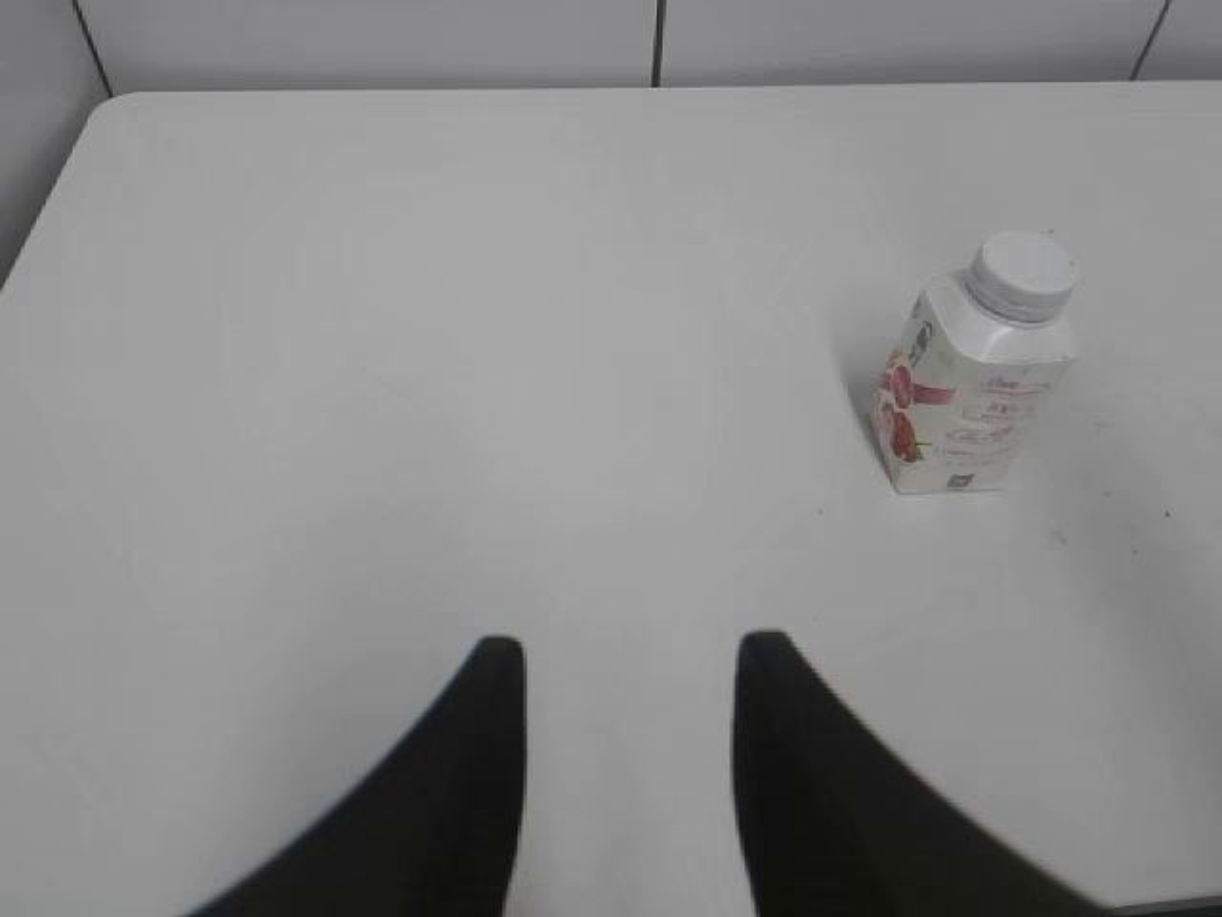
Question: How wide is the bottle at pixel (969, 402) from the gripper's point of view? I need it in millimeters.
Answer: Around 62 mm, I'd say.

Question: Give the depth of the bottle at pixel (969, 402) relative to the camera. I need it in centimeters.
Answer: That's 38.8 cm.

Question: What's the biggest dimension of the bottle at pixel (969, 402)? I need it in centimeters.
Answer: 12.7 cm.

